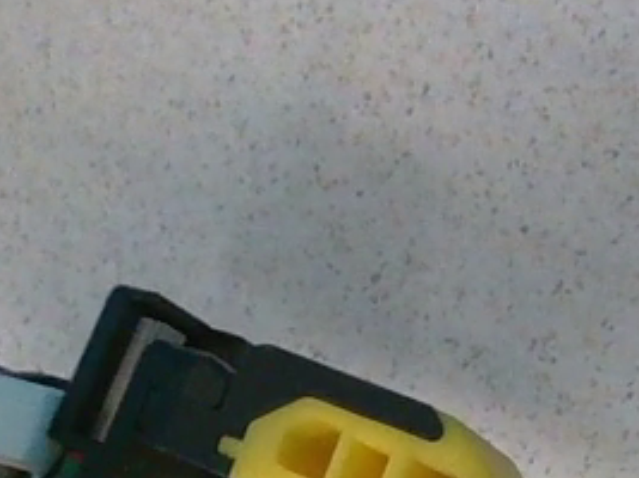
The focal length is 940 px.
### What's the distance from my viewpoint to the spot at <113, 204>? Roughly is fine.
Approx. 46 centimetres.

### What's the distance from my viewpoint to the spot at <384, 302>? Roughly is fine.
Approx. 38 centimetres.

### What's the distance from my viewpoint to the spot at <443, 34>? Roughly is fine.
Approx. 41 centimetres.

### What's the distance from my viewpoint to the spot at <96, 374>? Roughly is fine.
Approx. 19 centimetres.

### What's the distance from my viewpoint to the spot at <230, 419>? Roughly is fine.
Approx. 17 centimetres.

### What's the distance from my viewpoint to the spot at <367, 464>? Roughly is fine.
Approx. 17 centimetres.

